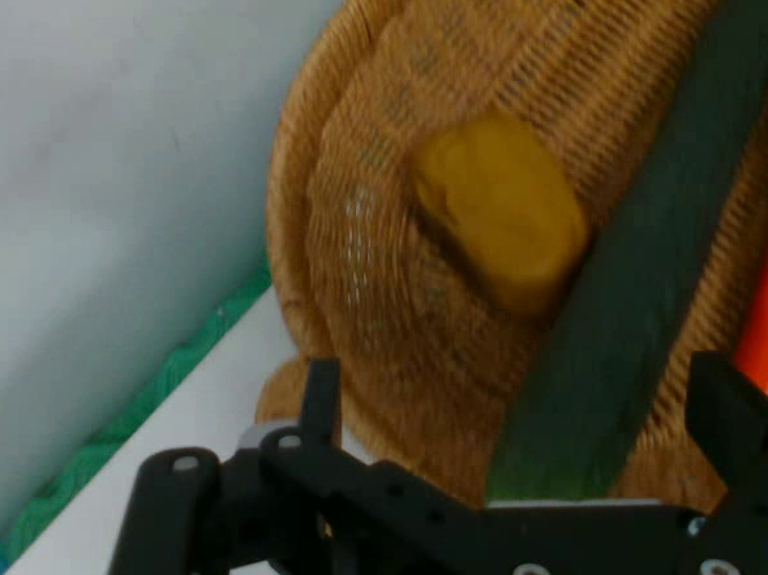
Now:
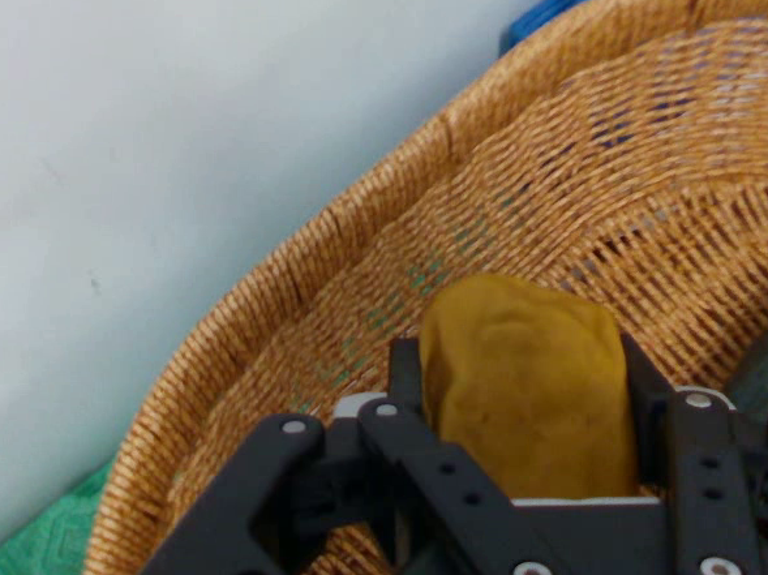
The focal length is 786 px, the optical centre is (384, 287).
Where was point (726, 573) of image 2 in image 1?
on the gripper
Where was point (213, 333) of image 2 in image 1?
[317, 62]
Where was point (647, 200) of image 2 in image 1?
out of view
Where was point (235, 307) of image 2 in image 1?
[329, 41]
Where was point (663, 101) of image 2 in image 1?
out of view
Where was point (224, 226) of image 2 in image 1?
[268, 82]
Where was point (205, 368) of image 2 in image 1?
[315, 89]
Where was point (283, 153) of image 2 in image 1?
[306, 8]
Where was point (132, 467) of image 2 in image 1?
[283, 156]
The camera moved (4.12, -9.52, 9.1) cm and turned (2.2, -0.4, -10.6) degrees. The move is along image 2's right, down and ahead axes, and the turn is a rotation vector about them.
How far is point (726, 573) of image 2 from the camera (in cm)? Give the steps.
Match in image 1: it moves with the camera, so can't triangulate
Depth ~ 9.4 cm
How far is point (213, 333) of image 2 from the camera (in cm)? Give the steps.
Match in image 1: (317, 62)
Lens distortion: small
With the camera's turn undone = (317, 62) rotated by (-2.2, 0.4, 10.6) degrees = (362, 86)
Parallax in y = 86 - 333 = -247 px
Pixels from centre = 86 - 287 = -201 px
Depth = (focal length * move down - pixels from centre * move ahead) / parallax = (786 * (-9.52) - (-201) * 9.1) / (-247) = (-7482.72 - (-1829.1)) / (-247) = -5653.62 / (-247) = 22.9 cm
